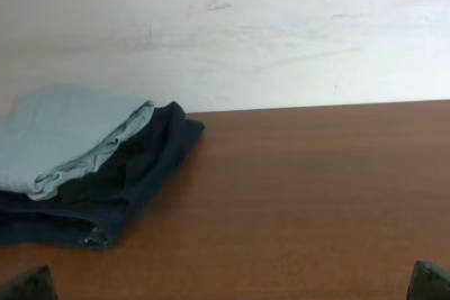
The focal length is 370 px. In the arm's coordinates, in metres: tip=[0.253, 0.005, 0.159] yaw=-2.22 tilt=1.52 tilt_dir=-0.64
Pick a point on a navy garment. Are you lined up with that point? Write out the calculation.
Navy garment: at (117, 193)
Where the gripper would land if lowered straight down: below the image
Gap right in the image ≈ -0.126 m
Gap up in the image ≈ 0.229 m
Image right, in the arm's axes = (cos(yaw), sin(yaw)) = (cos(-2.22), sin(-2.22)) = (-0.605, -0.797)
Image up, in the arm's axes = (-sin(yaw), cos(yaw)) = (0.797, -0.605)
Move = gap right × image right + gap up × image up = -0.126 × (-0.605, -0.797) + 0.229 × (0.797, -0.605) = (0.259, -0.038) m
Target = tip + move = (0.253, 0.005) + (0.259, -0.038) = (0.512, -0.033) m
Distance to move = √(0.259² + (-0.038)²) = 0.262 m
Lined up (within 0.02 m)? 0.262 ≥ 0.02, so no
